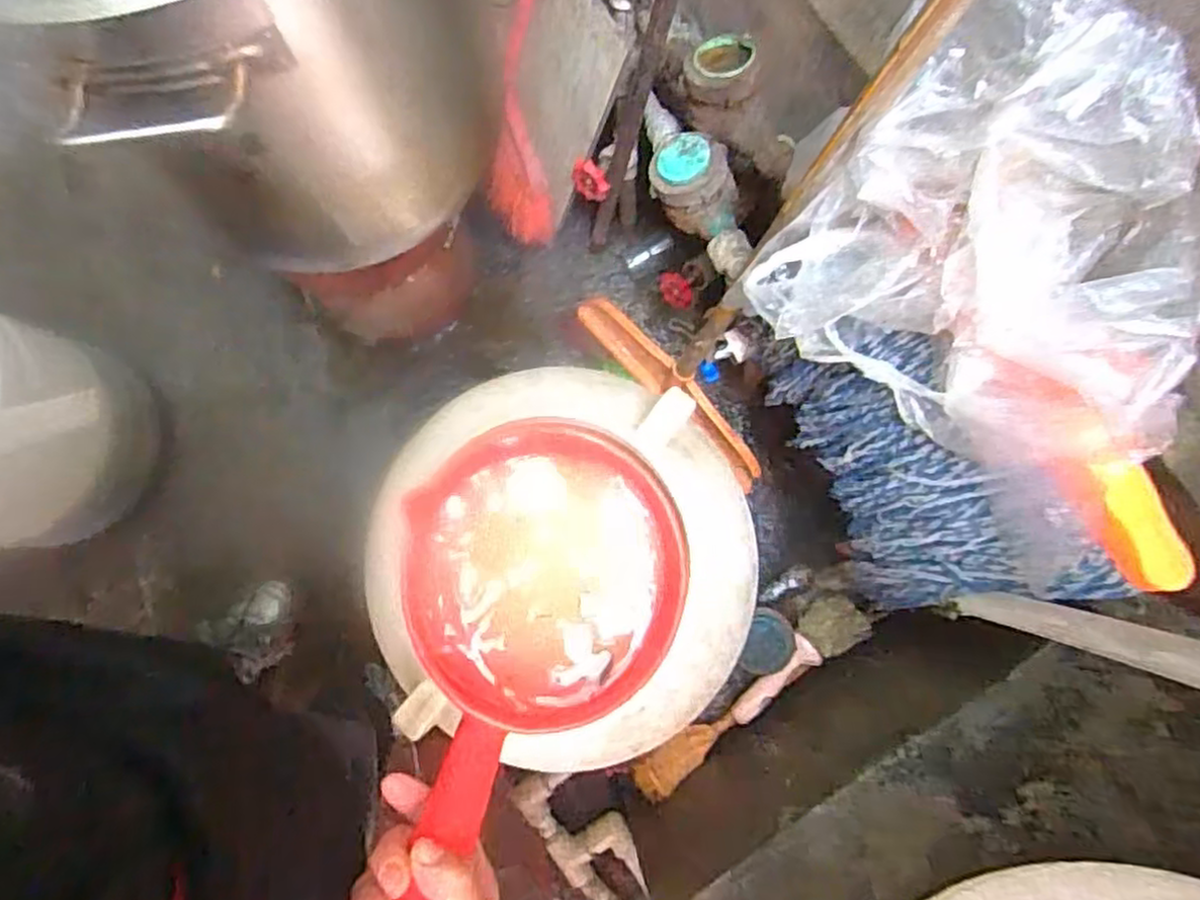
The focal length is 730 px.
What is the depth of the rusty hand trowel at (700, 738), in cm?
88.0
